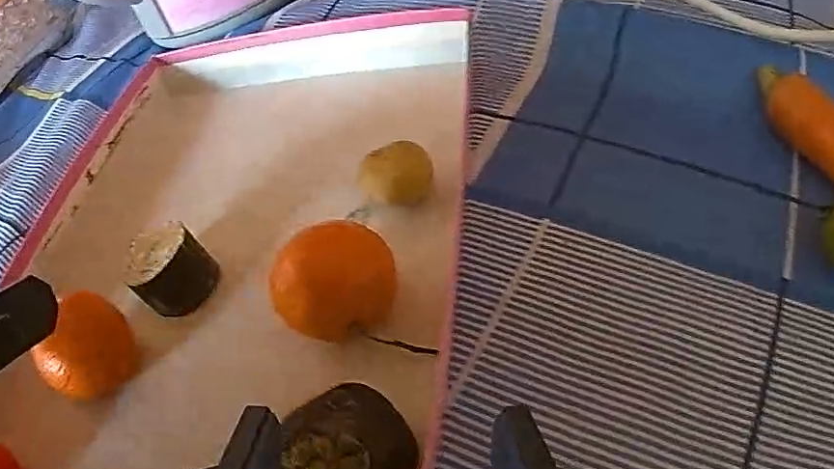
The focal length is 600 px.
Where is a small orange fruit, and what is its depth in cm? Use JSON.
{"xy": [336, 273], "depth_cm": 17.7}
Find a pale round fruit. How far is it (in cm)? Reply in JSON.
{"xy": [395, 174], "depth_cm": 22.0}
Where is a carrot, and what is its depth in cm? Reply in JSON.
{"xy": [802, 112], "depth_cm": 19.9}
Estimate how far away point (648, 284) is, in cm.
19.1
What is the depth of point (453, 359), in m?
0.189
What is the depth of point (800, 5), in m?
0.263
